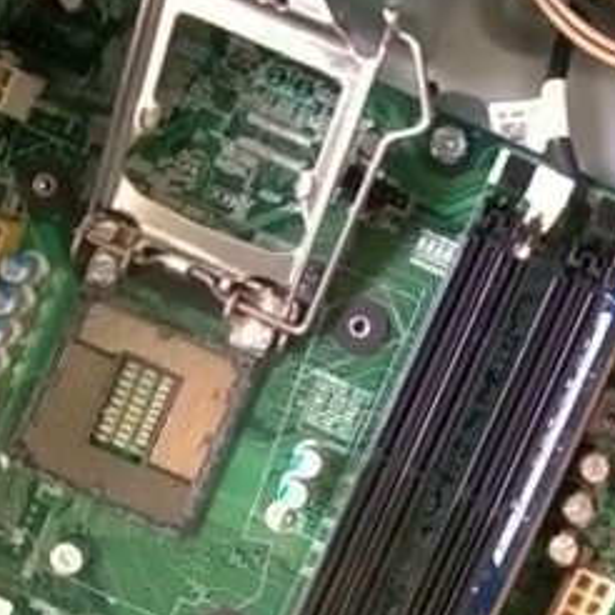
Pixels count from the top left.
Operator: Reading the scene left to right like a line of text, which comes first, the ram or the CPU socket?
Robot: The CPU socket
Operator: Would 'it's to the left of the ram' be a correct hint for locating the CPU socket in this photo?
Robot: Yes
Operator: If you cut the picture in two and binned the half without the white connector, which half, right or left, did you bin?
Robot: Left
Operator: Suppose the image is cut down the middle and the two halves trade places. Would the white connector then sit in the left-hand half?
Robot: Yes
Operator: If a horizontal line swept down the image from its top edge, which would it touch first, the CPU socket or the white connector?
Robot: The CPU socket
